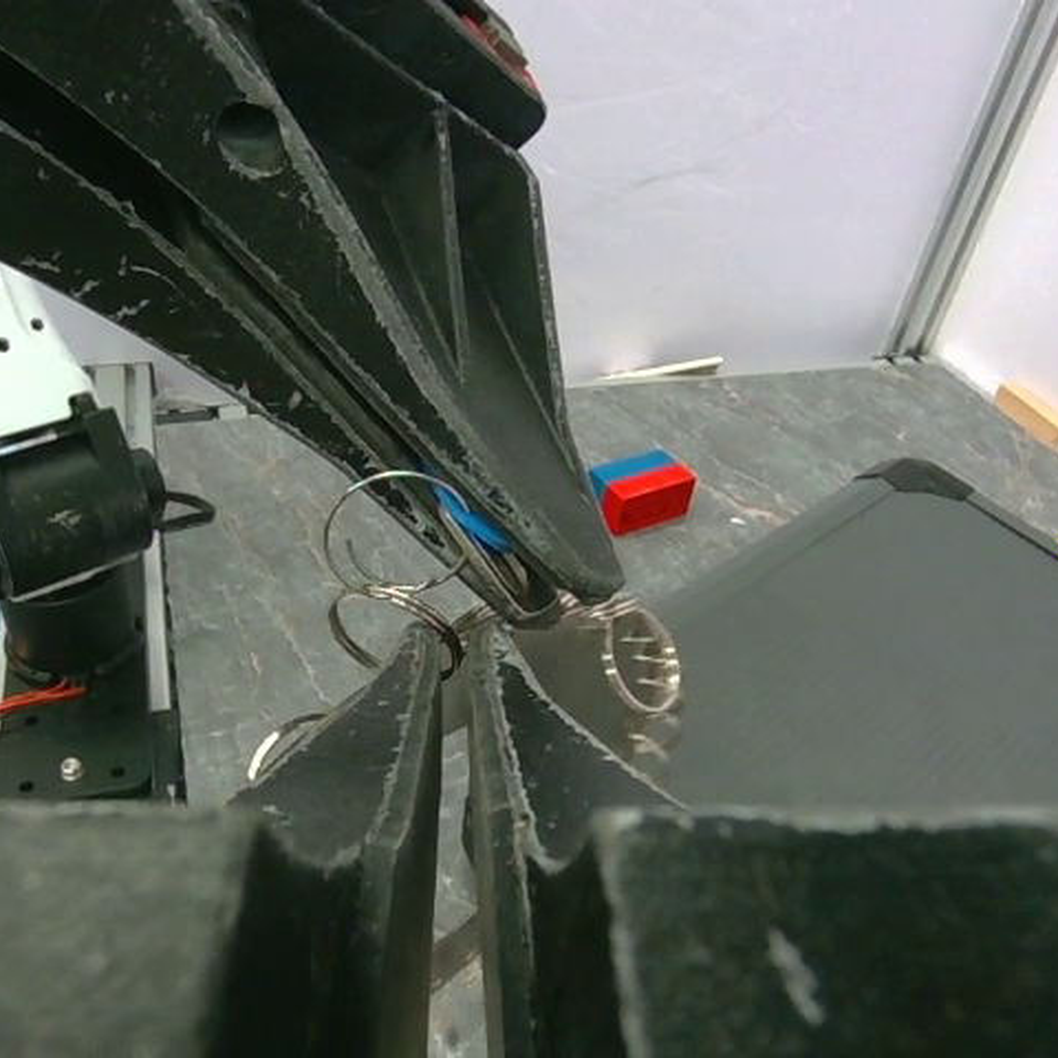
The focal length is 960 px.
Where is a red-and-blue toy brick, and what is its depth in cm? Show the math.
Location: (646, 483)
Edge pixels: (636, 456), (656, 524)
Span in the image = sqrt((656 - 636)^2 + (524 - 456)^2) = 71 px
Real span: about 4.7 cm
Distance = focal length * real span / span in the image = 960 * 4.7 / 71 = 63.5 cm
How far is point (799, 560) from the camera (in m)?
0.46
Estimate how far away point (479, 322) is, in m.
0.16
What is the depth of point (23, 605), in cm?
44.8
